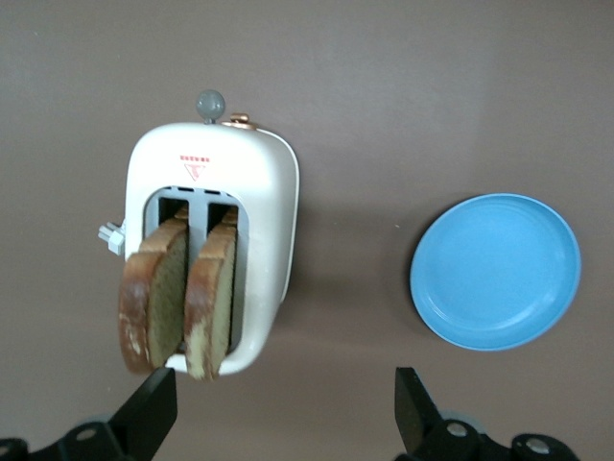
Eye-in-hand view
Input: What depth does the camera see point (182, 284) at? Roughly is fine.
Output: Point (182, 284) sits about 0.32 m away.
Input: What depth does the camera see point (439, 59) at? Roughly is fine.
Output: Point (439, 59) sits about 0.42 m away.
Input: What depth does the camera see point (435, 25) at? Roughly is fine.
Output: Point (435, 25) sits about 0.41 m away.
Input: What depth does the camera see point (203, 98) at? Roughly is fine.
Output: Point (203, 98) sits about 0.30 m away.
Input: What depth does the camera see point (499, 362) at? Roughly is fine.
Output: Point (499, 362) sits about 0.49 m away.
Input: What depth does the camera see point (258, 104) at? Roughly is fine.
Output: Point (258, 104) sits about 0.44 m away.
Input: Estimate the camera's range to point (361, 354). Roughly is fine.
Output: 0.50 m.
